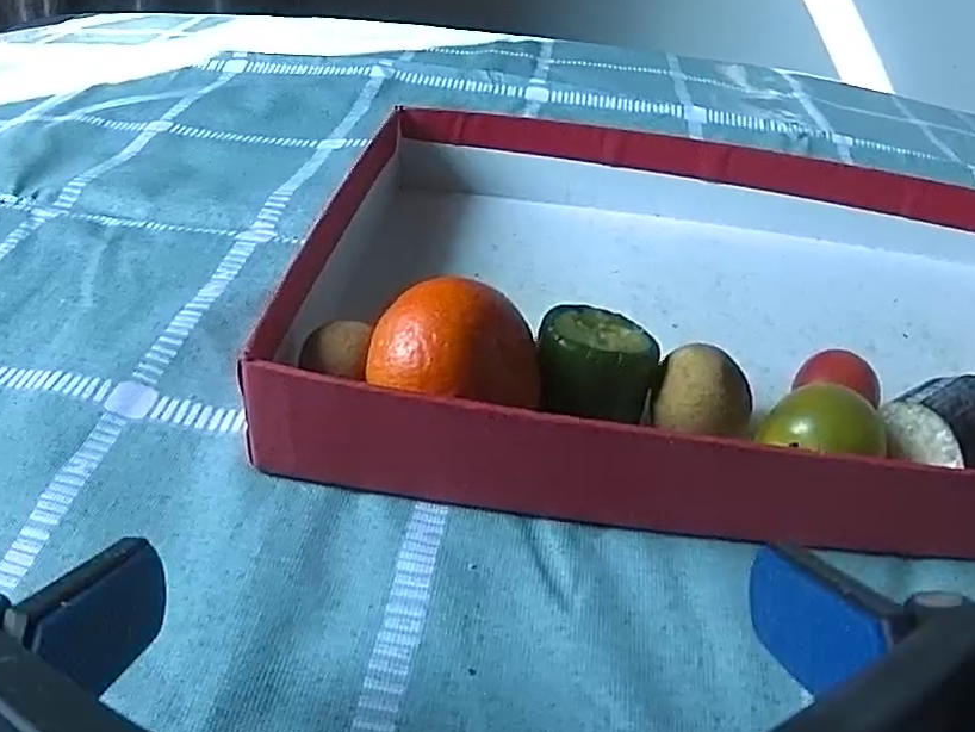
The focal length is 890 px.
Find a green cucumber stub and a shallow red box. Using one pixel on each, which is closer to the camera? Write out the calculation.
Green cucumber stub: at (600, 358), depth ≈ 21.3 cm
Shallow red box: at (765, 256), depth ≈ 32.4 cm
Comparison: 21.3 < 32.4
Closer: green cucumber stub
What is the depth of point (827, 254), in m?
0.33
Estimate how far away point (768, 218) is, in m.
0.34
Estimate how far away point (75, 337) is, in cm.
25.1
